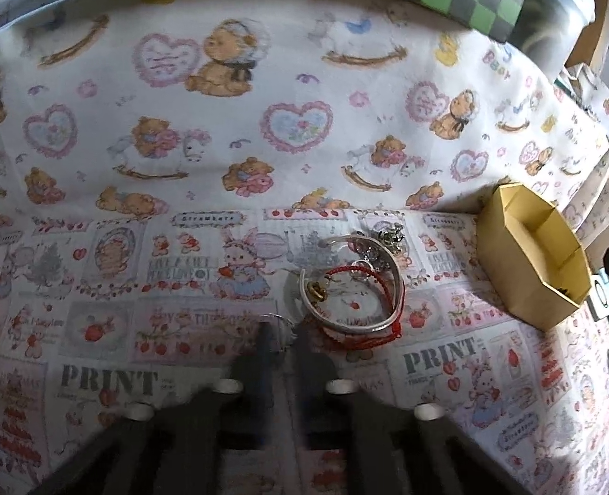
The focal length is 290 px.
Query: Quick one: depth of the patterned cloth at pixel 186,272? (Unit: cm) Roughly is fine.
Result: approx. 14 cm
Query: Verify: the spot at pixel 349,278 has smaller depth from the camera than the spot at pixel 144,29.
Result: nope
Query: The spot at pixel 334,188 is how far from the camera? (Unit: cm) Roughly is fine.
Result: approx. 18 cm
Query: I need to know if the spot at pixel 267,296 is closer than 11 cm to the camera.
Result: nope
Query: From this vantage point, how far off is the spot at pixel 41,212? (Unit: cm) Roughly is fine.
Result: approx. 13 cm
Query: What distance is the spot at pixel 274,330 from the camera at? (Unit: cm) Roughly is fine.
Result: approx. 13 cm
